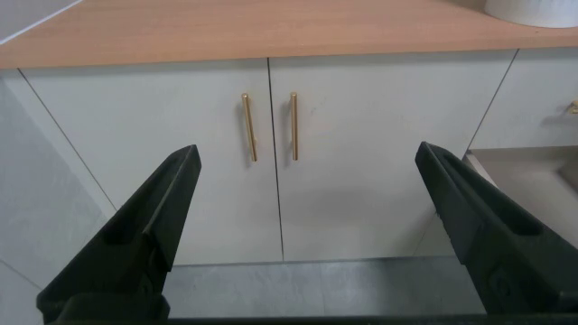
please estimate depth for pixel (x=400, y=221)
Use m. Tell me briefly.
Pixel (x=400, y=221) lies at roughly 0.776 m from the camera.
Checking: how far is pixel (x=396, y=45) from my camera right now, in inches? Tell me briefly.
In this image, the depth of pixel (x=396, y=45) is roughly 17.0 in.
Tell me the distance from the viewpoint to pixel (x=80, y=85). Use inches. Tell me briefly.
Pixel (x=80, y=85) appears at a camera distance of 18.3 in.
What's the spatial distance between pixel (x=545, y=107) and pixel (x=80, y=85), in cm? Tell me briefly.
As the crow flies, pixel (x=545, y=107) to pixel (x=80, y=85) is 81.3 cm.
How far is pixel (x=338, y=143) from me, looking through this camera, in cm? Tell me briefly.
From the viewpoint of this photo, pixel (x=338, y=143) is 57.6 cm away.
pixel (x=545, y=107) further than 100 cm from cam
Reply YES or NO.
NO
